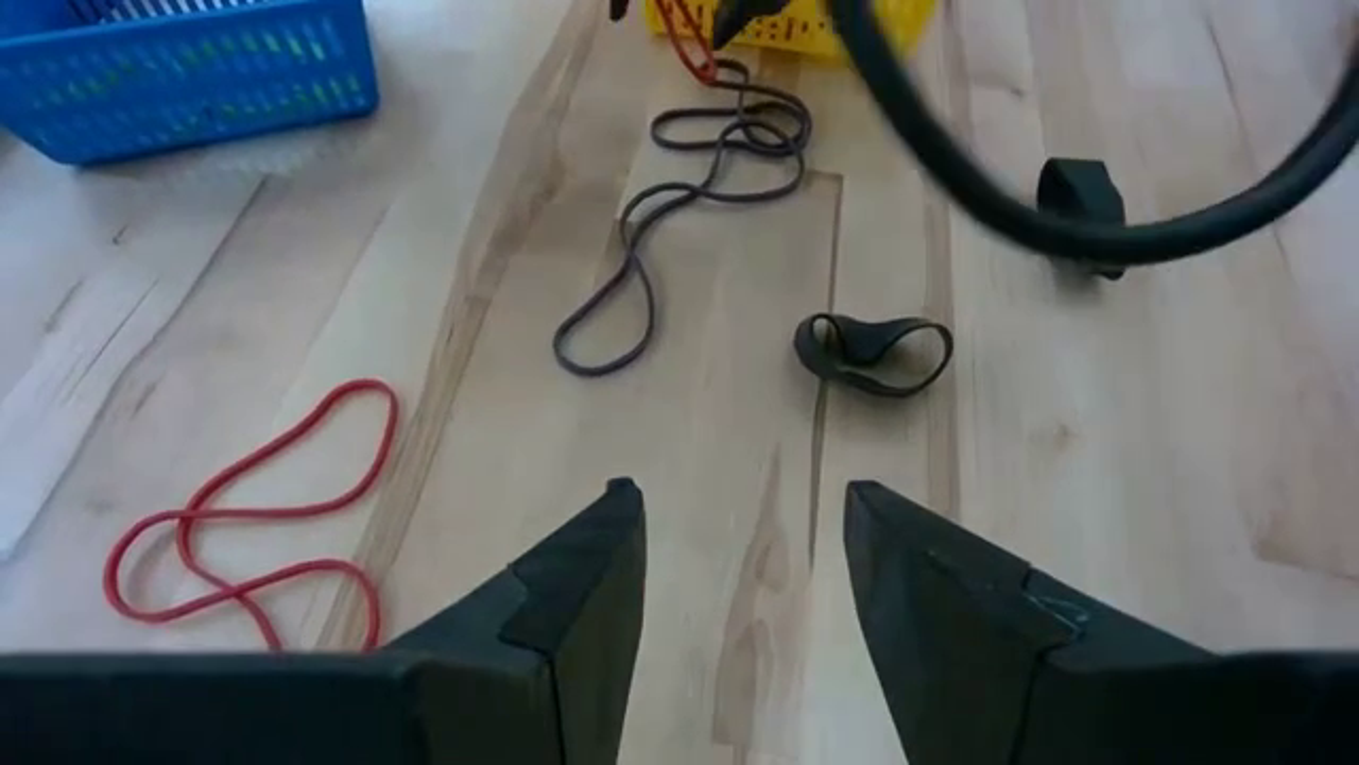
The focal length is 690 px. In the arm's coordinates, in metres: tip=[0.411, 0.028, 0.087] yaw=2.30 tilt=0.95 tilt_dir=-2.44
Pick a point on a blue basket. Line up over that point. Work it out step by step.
Blue basket: pixel (139, 77)
Spot straight below the gripper: (714, 651)
Gap right in the image ≈ -0.208 m
Gap up in the image ≈ 0.187 m
Image right, in the arm's axes = (cos(yaw), sin(yaw)) = (cos(2.30), sin(2.30)) = (-0.666, 0.746)
Image up, in the arm's axes = (-sin(yaw), cos(yaw)) = (-0.746, -0.666)
Move = gap right × image right + gap up × image up = -0.208 × (-0.666, 0.746) + 0.187 × (-0.746, -0.666) = (-0.001, -0.280) m
Goal = tip + move = (0.411, 0.028) + (-0.001, -0.280) = (0.410, -0.252) m
Distance to move = √((-0.001)² + (-0.280)²) = 0.280 m
Lined up to begin with (within 0.02 m)? 0.280 ≥ 0.02, so no
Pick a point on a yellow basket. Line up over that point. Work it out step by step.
Yellow basket: pixel (795, 35)
Spot straight below the gripper: (714, 651)
Gap right in the image ≈ 0.042 m
Gap up in the image ≈ 0.267 m
Image right, in the arm's axes = (cos(yaw), sin(yaw)) = (cos(2.30), sin(2.30)) = (-0.666, 0.746)
Image up, in the arm's axes = (-sin(yaw), cos(yaw)) = (-0.746, -0.666)
Move = gap right × image right + gap up × image up = 0.042 × (-0.666, 0.746) + 0.267 × (-0.746, -0.666) = (-0.227, -0.146) m
Goal = tip + move = (0.411, 0.028) + (-0.227, -0.146) = (0.184, -0.118) m
Distance to move = √((-0.227)² + (-0.146)²) = 0.270 m
Lined up to begin with (within 0.02 m)? 0.270 ≥ 0.02, so no
